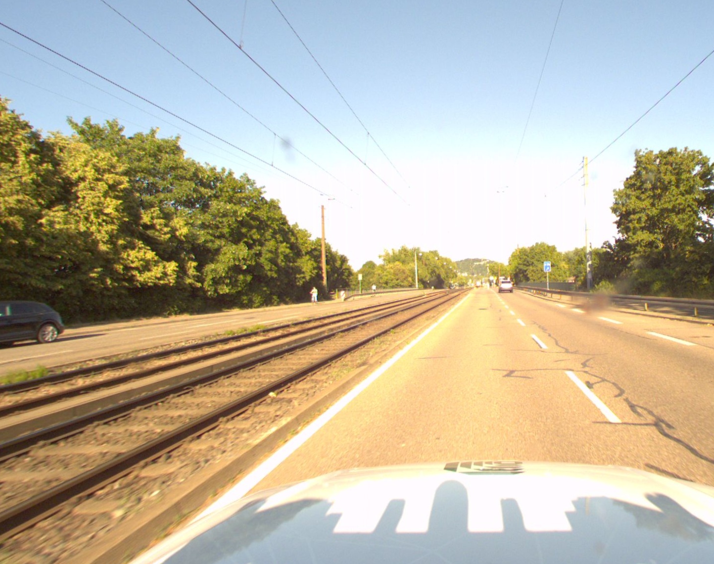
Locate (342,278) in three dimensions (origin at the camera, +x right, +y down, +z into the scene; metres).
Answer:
(-1.32, -0.59, 75.76)

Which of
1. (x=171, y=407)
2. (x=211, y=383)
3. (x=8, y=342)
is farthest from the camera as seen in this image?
(x=8, y=342)

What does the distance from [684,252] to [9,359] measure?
26875 millimetres

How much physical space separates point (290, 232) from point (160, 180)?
53.6 ft

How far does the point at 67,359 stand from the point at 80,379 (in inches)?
166

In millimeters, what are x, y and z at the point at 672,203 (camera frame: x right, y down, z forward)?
(19796, -4957, 26440)

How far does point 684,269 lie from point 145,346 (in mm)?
23938

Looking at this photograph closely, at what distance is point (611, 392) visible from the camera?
5.87m

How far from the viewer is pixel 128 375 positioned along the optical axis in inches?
418

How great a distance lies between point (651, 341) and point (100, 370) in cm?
1201

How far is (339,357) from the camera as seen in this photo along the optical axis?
10.4m

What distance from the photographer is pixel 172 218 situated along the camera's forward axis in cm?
3933

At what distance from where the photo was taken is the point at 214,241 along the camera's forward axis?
41.9 metres

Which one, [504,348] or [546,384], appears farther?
[504,348]

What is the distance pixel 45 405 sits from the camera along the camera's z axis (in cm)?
794

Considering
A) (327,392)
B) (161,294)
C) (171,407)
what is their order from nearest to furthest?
(327,392) → (171,407) → (161,294)

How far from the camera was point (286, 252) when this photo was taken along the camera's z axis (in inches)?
1889

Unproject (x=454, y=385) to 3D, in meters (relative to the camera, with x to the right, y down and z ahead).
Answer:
(1.51, 1.54, 7.12)

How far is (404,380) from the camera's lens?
768 cm

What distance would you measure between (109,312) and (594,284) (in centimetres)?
3466

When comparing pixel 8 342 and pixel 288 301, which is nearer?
pixel 8 342

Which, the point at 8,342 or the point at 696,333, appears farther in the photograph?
the point at 8,342

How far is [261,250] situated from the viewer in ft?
152
